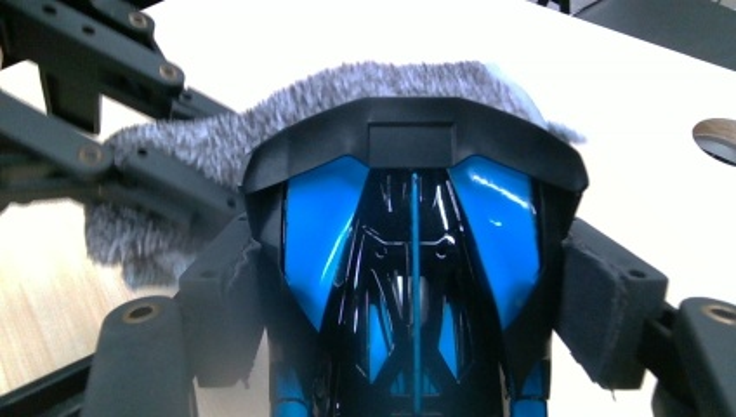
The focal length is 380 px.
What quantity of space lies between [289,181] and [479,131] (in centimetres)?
3.9

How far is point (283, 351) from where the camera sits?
7.9 centimetres

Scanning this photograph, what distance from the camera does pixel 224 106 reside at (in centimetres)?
12.3

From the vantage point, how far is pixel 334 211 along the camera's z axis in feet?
0.250

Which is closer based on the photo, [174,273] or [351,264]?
[351,264]

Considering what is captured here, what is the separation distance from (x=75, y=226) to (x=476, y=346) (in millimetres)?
295

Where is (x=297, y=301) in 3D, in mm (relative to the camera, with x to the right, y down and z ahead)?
(-14, 19, 78)

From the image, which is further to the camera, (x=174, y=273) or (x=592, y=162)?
(x=592, y=162)

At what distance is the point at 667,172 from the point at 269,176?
0.924 ft

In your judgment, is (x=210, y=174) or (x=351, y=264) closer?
(x=351, y=264)

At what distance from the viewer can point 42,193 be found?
3.65 inches

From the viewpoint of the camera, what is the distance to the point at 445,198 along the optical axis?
0.249 feet

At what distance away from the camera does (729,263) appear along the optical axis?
211 millimetres

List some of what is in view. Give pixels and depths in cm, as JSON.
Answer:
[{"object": "blue-black toy car", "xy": [412, 287], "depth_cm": 7.7}]

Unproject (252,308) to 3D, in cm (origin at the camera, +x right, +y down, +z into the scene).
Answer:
(-2.3, 2.0, 7.6)

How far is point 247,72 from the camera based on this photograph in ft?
1.168

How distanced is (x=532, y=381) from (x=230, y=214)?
0.279 feet

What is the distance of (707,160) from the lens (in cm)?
25.4
